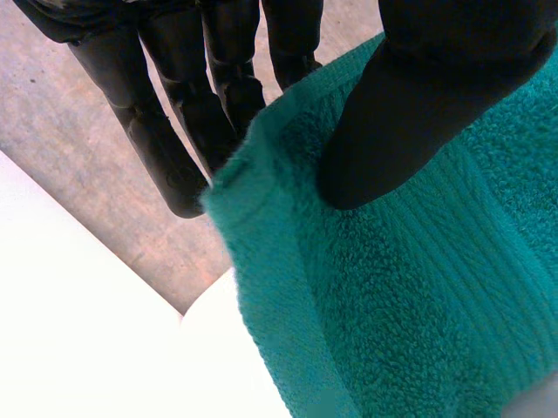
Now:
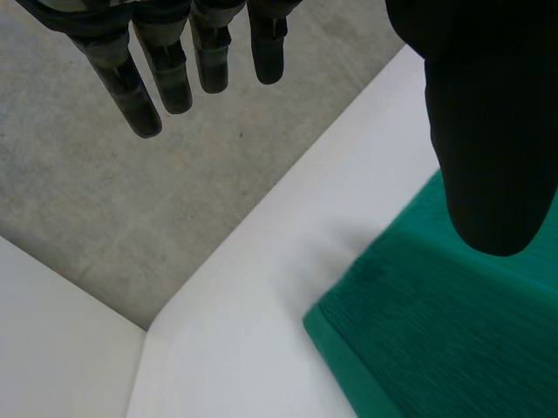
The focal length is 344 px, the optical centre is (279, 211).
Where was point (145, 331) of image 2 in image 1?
[182, 315]
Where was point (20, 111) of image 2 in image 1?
[104, 119]
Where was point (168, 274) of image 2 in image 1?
[207, 267]
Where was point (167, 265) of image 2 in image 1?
[207, 259]
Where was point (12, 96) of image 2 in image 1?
[99, 107]
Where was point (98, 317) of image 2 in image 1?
[145, 297]
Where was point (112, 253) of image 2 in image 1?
[161, 244]
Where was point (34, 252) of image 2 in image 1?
[100, 237]
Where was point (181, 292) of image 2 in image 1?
[216, 284]
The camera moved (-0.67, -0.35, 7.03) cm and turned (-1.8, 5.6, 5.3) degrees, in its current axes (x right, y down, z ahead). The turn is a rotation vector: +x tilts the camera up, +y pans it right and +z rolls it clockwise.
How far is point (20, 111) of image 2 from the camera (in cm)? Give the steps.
In image 1: (104, 119)
Lens distortion: small
With the camera's turn undone = (104, 119) rotated by (1.8, -5.6, -5.3) degrees = (49, 121)
Disparity in x = 49 − 20 = 29 px
Pixels from centre = 49 − 279 = -230 px
Depth = (focal length × move right − pixels from centre × move ahead) / disparity = (344 × (-0.67) − (-230) × 7.03) / 29 = (-230.48 − (-1616.9)) / 29 = 1386.42 / 29 = 47.8 cm
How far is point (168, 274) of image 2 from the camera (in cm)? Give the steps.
In image 1: (207, 267)
Lens distortion: small
With the camera's turn undone = (207, 267) rotated by (1.8, -5.6, -5.3) degrees = (177, 265)
Disparity in x = 177 − 168 = 9 px, too small to triangulate
Depth by eye ≈ 58.1 cm
